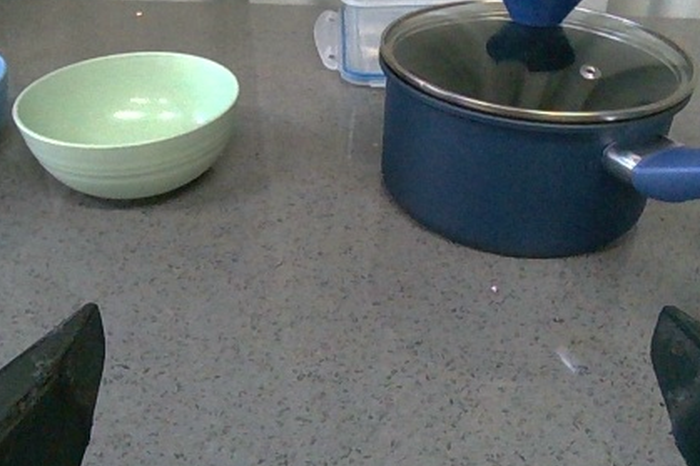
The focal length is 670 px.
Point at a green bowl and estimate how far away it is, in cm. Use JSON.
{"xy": [122, 124], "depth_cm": 47.0}
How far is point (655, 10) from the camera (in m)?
0.743
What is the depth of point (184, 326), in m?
0.319
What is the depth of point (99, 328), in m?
0.099
